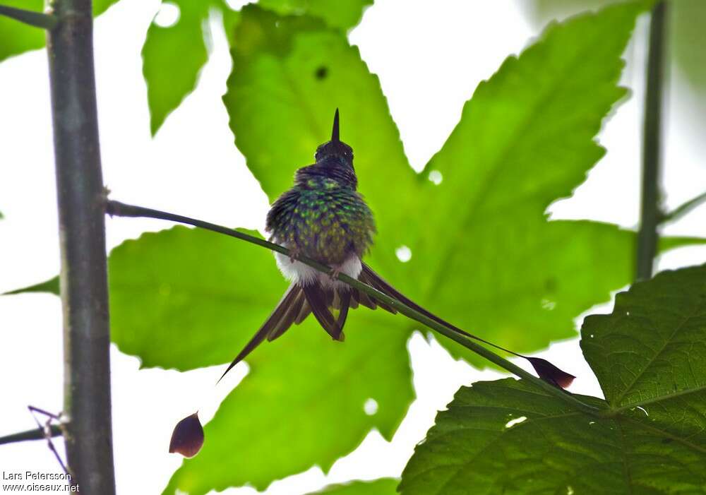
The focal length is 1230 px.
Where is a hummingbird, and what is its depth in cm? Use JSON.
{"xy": [337, 246], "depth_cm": 43.8}
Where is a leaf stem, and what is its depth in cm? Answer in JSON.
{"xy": [363, 288], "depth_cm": 33.1}
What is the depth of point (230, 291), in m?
0.427
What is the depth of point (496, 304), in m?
0.437
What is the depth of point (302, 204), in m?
0.436
